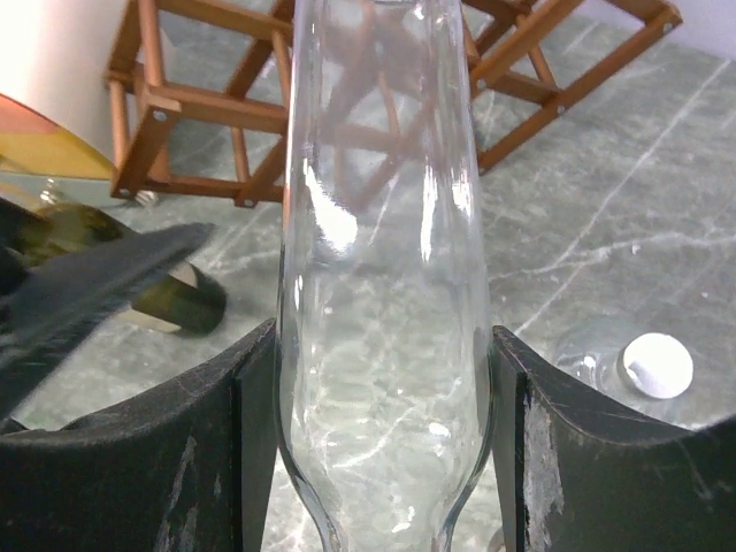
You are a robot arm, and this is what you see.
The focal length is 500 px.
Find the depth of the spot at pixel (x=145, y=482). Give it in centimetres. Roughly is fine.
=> I'd say 7 cm.
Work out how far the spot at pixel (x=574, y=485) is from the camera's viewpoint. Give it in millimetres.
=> I'd say 70 mm.
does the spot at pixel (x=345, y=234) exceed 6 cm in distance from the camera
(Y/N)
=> Y.
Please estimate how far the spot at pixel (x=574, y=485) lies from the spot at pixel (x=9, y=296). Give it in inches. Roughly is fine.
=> ~7 in
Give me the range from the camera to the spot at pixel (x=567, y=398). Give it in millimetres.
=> Approximately 86 mm.
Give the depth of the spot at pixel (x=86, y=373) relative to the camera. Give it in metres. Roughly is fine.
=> About 0.57 m.
